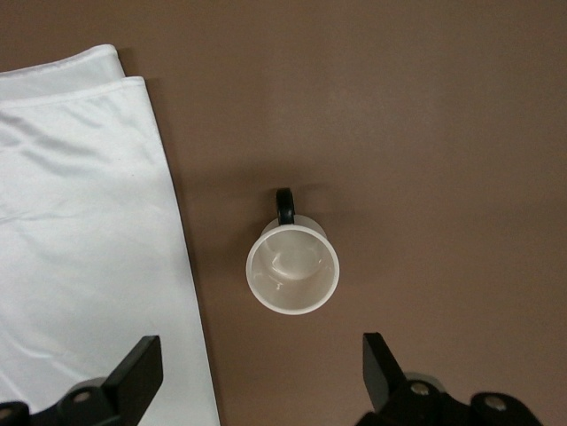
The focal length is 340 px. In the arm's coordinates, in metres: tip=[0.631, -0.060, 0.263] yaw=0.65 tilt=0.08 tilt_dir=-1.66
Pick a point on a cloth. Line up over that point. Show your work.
Cloth: pixel (95, 268)
Spot straight below the gripper: (286, 225)
Gap right in the picture ~ -0.250 m
Gap up in the picture ~ -0.058 m
Picture right, in the arm's axes = (cos(yaw), sin(yaw)) = (cos(0.65), sin(0.65)) = (0.796, 0.605)
Picture up, in the arm's axes = (-sin(yaw), cos(yaw)) = (-0.605, 0.796)
Move = gap right * picture right + gap up * picture up = -0.250 * (0.796, 0.605) + (-0.058) * (-0.605, 0.796) = (-0.164, -0.197) m
New position = tip + move = (0.631, -0.060) + (-0.164, -0.197) = (0.467, -0.257) m
Distance to move = sqrt((-0.164)**2 + (-0.197)**2) = 0.256 m
Lined up already (within 0.02 m)? 0.256 >= 0.02, so no
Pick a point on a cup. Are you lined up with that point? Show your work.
Cup: pixel (292, 264)
Spot straight below the gripper: (286, 225)
Gap right in the picture ~ 0.007 m
Gap up in the picture ~ -0.048 m
Picture right, in the arm's axes = (cos(yaw), sin(yaw)) = (cos(0.65), sin(0.65)) = (0.796, 0.605)
Picture up, in the arm's axes = (-sin(yaw), cos(yaw)) = (-0.605, 0.796)
Move = gap right * picture right + gap up * picture up = 0.007 * (0.796, 0.605) + (-0.048) * (-0.605, 0.796) = (0.035, -0.034) m
New position = tip + move = (0.631, -0.060) + (0.035, -0.034) = (0.666, -0.094) m
Distance to move = sqrt(0.035**2 + (-0.034)**2) = 0.049 m
Lined up (within 0.02 m)? 0.049 >= 0.02, so no
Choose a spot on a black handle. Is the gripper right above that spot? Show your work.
Black handle: pixel (284, 199)
Spot straight below the gripper: (286, 225)
Gap right in the picture ~ 0.000 m
Gap up in the picture ~ 0.039 m
Picture right, in the arm's axes = (cos(yaw), sin(yaw)) = (cos(0.65), sin(0.65)) = (0.796, 0.605)
Picture up, in the arm's axes = (-sin(yaw), cos(yaw)) = (-0.605, 0.796)
Move = gap right * picture right + gap up * picture up = 0.000 * (0.796, 0.605) + 0.039 * (-0.605, 0.796) = (-0.024, 0.031) m
New position = tip + move = (0.631, -0.060) + (-0.024, 0.031) = (0.607, -0.029) m
Distance to move = sqrt((-0.024)**2 + 0.031**2) = 0.039 m
Lined up (within 0.02 m)? 0.039 >= 0.02, so no
